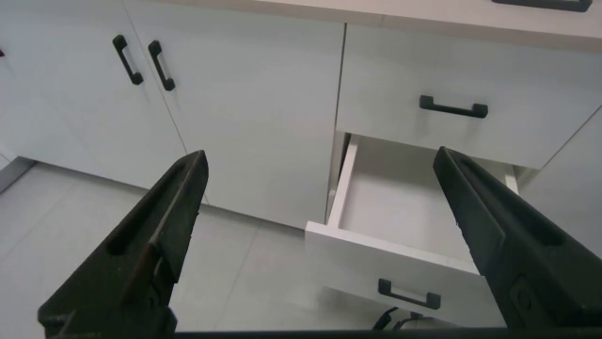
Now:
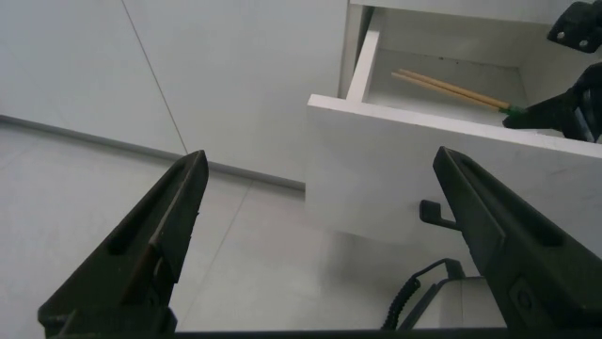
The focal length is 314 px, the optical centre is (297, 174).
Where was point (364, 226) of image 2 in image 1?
[345, 288]
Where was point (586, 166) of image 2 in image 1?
[469, 275]
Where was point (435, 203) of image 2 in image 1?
[388, 282]
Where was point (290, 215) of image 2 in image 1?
[292, 252]
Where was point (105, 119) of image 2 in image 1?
[142, 176]
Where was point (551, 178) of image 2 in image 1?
[453, 278]
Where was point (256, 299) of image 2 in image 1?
[266, 324]
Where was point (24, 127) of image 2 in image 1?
[66, 170]
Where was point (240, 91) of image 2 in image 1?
[254, 169]
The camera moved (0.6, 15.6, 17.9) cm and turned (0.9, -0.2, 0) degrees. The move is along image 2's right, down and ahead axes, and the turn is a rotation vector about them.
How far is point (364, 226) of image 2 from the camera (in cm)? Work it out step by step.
Same point in image 1: (345, 288)
Lens distortion: small
Corrected for the turn = (345, 288) rotated by (-0.9, 0.2, 0) degrees = (346, 294)
Parallax in y = 294 - 226 = 68 px
Pixels from centre = 294 - 174 = 120 px
Depth = (focal length * move down - pixels from centre * move ahead) / parallax = (314 * 15.6 - 120 * 17.9) / 68 = (4898.4 - 2148) / 68 = 2750.4 / 68 = 40.4 cm
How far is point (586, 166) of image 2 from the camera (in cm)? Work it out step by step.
Same point in image 1: (469, 275)
Lens distortion: small
Corrected for the turn = (469, 275) rotated by (-0.9, 0.2, 0) degrees = (471, 281)
Parallax in x = 471 - 586 = -115 px
Pixels from centre = 471 - 297 = 174 px
Depth = (focal length * move right - pixels from centre * move ahead) / parallax = (314 * 0.6 - 174 * 17.9) / (-115) = (188.4 - 3114.6) / (-115) = -2926.2 / (-115) = 25.4 cm
